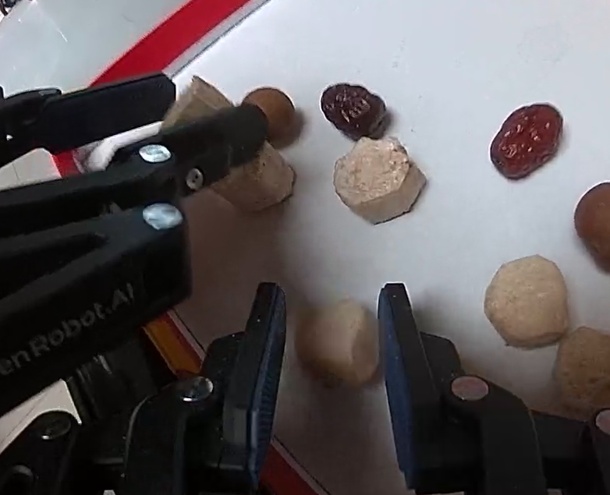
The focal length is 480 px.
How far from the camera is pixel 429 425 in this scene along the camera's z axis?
7.6 cm

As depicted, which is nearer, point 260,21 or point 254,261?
point 254,261

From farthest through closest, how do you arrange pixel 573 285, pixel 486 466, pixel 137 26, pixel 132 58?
1. pixel 137 26
2. pixel 132 58
3. pixel 573 285
4. pixel 486 466

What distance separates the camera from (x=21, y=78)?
204.9cm

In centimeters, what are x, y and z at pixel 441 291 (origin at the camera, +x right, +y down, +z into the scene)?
(4.2, 1.4, 14.3)

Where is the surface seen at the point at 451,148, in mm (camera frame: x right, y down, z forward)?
(52, -34, 163)

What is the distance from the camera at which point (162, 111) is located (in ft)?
0.533

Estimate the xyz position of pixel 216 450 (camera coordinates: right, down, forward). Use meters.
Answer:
(-0.015, 0.034, 0.075)

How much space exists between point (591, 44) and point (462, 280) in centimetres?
12.1

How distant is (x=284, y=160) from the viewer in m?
0.169

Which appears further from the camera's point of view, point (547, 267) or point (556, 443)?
point (547, 267)

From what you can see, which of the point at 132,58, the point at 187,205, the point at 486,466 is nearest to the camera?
the point at 486,466

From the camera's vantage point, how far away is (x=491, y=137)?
0.525ft

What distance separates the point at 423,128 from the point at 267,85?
0.248ft

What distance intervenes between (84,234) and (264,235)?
0.097 meters

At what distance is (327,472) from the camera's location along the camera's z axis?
5.19 inches

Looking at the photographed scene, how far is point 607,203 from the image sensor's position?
4.61 inches

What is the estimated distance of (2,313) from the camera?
59 mm

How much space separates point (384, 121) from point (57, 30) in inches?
105.29

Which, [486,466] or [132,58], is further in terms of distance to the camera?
[132,58]

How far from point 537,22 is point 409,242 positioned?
4.73 inches

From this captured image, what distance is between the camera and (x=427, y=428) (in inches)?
2.97

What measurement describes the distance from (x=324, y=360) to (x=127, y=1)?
7.886 ft
